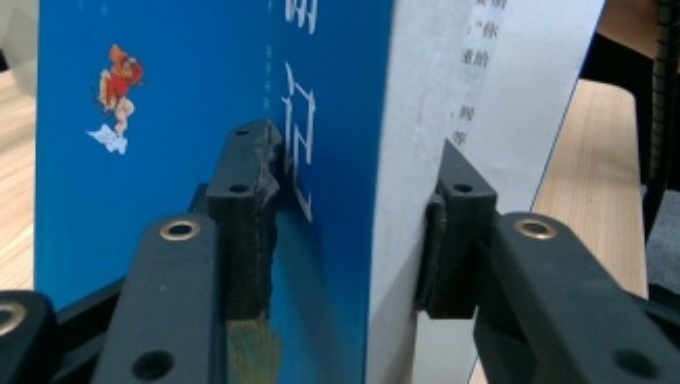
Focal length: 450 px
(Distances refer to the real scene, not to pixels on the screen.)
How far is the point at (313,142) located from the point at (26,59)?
0.371 metres

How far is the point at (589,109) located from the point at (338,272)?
0.445 metres

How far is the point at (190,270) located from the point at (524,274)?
0.047 metres

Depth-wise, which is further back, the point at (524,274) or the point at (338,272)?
The point at (338,272)

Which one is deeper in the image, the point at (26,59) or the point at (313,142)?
The point at (26,59)

